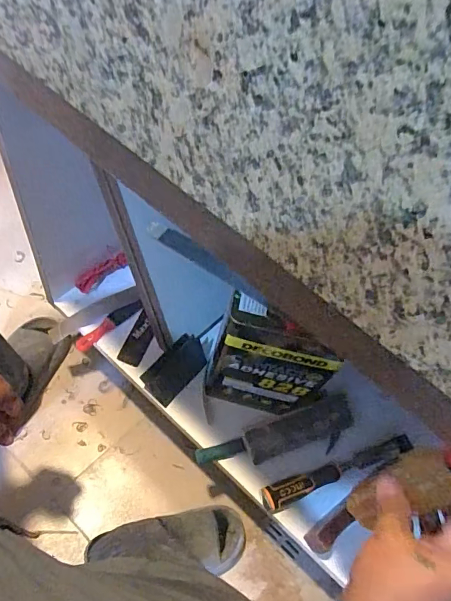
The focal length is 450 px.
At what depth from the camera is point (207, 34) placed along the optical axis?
249 millimetres

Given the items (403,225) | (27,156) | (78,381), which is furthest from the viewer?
(78,381)

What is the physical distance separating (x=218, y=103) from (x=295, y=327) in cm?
36.0

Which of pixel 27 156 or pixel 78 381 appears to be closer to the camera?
pixel 27 156

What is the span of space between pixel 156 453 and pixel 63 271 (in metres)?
0.393

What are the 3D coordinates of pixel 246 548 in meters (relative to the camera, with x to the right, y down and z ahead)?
(0.034, 0.470, 0.774)

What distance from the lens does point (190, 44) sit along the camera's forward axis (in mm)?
258

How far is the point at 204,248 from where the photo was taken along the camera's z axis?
63.3 centimetres

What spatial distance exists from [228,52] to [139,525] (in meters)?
0.675

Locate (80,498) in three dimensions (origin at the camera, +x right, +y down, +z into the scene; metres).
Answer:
(-0.281, 0.385, 0.768)

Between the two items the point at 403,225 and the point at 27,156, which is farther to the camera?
the point at 27,156

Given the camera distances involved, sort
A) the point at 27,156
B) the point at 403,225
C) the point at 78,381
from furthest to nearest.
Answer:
the point at 78,381 > the point at 27,156 > the point at 403,225

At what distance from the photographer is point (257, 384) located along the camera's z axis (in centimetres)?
68.8

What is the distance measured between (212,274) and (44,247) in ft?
1.006

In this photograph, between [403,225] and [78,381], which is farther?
[78,381]

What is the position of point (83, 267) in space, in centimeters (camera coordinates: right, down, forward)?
(-26.7, -4.6, 81.2)

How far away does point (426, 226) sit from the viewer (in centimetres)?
22.5

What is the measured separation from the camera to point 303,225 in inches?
10.76

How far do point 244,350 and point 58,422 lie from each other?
46.7 cm

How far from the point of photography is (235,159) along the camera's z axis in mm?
279

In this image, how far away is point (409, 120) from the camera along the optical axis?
8.17 inches

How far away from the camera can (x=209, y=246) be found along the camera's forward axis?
630mm

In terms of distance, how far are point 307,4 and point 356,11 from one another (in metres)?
0.022
